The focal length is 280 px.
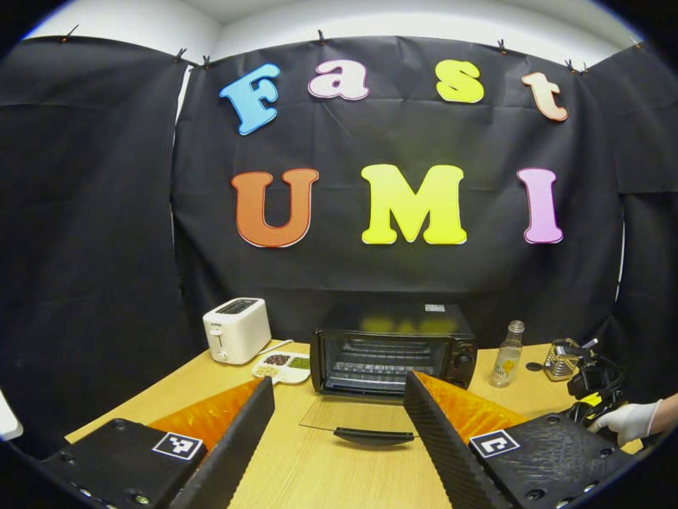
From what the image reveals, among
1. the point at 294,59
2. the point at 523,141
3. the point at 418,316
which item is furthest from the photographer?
the point at 294,59

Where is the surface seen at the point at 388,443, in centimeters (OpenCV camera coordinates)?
(7.9, 34.0, 33.7)

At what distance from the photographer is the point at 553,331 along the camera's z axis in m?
0.72

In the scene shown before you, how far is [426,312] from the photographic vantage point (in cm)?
58.0

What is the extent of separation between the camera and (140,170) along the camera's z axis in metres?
0.67

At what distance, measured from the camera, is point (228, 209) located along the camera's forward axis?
2.840 ft

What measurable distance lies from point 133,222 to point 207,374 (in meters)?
0.55

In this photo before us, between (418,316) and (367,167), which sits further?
(367,167)

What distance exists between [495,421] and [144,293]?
36.55 inches

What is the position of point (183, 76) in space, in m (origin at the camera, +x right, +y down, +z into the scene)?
(-0.603, -0.792, 0.728)

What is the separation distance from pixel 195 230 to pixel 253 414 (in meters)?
0.88

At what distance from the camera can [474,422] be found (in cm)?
8.1

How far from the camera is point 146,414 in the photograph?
36.4 cm

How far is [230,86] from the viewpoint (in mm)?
825

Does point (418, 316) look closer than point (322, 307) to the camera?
Yes

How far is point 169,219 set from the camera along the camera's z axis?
31.66 inches

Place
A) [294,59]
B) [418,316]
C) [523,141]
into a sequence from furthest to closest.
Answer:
[294,59]
[523,141]
[418,316]

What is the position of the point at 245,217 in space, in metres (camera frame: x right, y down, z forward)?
(-0.309, -0.139, 0.868)

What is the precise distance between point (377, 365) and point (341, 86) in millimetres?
977

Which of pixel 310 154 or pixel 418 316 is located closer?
pixel 418 316

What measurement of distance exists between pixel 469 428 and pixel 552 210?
92.8cm

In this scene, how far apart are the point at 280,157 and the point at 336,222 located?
0.32 metres

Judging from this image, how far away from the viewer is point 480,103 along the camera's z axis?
72.2 centimetres
